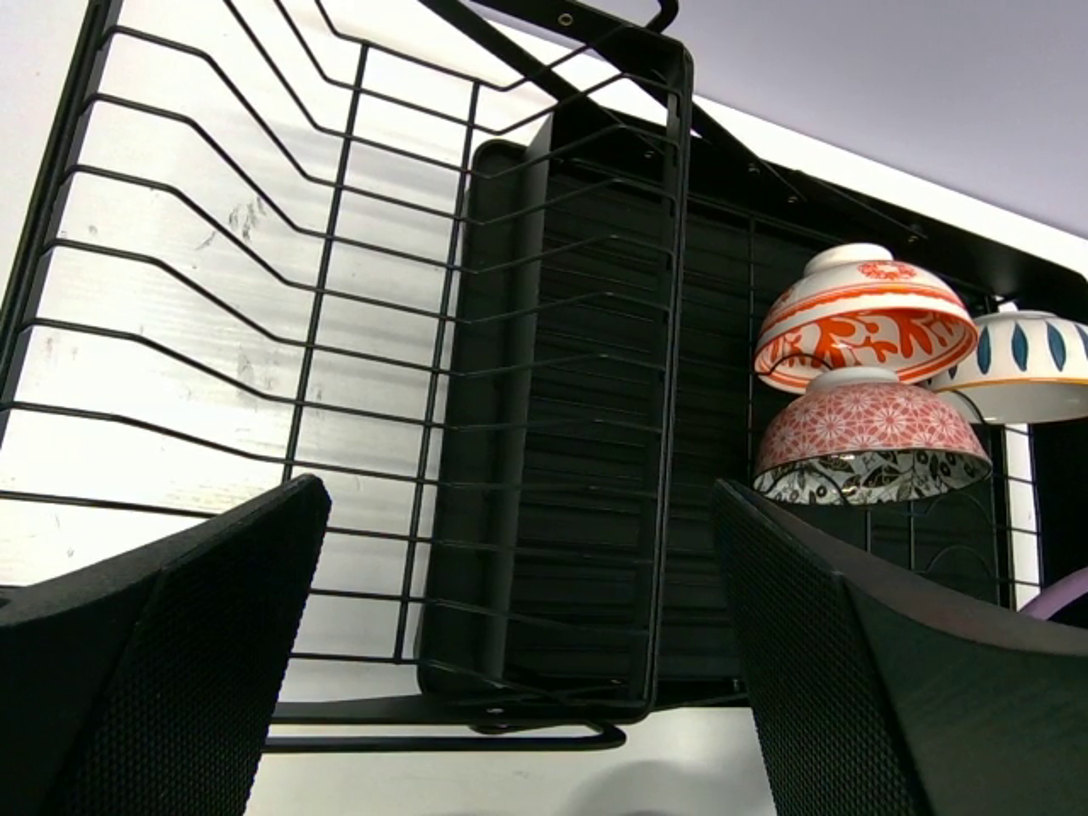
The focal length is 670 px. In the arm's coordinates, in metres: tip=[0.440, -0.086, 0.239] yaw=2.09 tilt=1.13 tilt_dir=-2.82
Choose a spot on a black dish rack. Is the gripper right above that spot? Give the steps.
Black dish rack: at (578, 391)
Spot straight below the gripper: (370, 524)
Error right in the picture ≈ 0.108 m
Error up in the picture ≈ 0.076 m
Picture right, in the arm's axes = (cos(yaw), sin(yaw)) = (cos(2.09), sin(2.09)) = (-0.496, 0.868)
Picture up, in the arm's axes = (-sin(yaw), cos(yaw)) = (-0.868, -0.496)
Move = error right × picture right + error up × picture up = 0.108 × (-0.496, 0.868) + 0.076 × (-0.868, -0.496) = (-0.120, 0.056) m
Target = tip + move = (0.440, -0.086) + (-0.120, 0.056) = (0.320, -0.030) m
Length of the move = √((-0.120)² + 0.056²) = 0.132 m
Lined up (within 0.02 m)? 0.132 ≥ 0.02, so no
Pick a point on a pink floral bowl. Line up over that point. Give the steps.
Pink floral bowl: at (869, 439)
Spot straight below the gripper: (370, 524)
Error right in the picture ≈ 0.204 m
Error up in the picture ≈ 0.039 m
Picture right, in the arm's axes = (cos(yaw), sin(yaw)) = (cos(2.09), sin(2.09)) = (-0.496, 0.868)
Picture up, in the arm's axes = (-sin(yaw), cos(yaw)) = (-0.868, -0.496)
Move = error right × picture right + error up × picture up = 0.204 × (-0.496, 0.868) + 0.039 × (-0.868, -0.496) = (-0.135, 0.158) m
Target = tip + move = (0.440, -0.086) + (-0.135, 0.158) = (0.305, 0.072) m
Length of the move = √((-0.135)² + 0.158²) = 0.208 m
Already lined up (within 0.02 m)? 0.208 ≥ 0.02, so no
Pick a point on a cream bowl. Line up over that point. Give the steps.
Cream bowl: at (1029, 366)
Spot straight below the gripper: (370, 524)
Error right in the picture ≈ 0.332 m
Error up in the picture ≈ 0.089 m
Picture right, in the arm's axes = (cos(yaw), sin(yaw)) = (cos(2.09), sin(2.09)) = (-0.496, 0.868)
Picture up, in the arm's axes = (-sin(yaw), cos(yaw)) = (-0.868, -0.496)
Move = error right × picture right + error up × picture up = 0.332 × (-0.496, 0.868) + 0.089 × (-0.868, -0.496) = (-0.242, 0.244) m
Target = tip + move = (0.440, -0.086) + (-0.242, 0.244) = (0.198, 0.158) m
Length of the move = √((-0.242)² + 0.244²) = 0.344 m
Already lined up (within 0.02 m)? 0.344 ≥ 0.02, so no
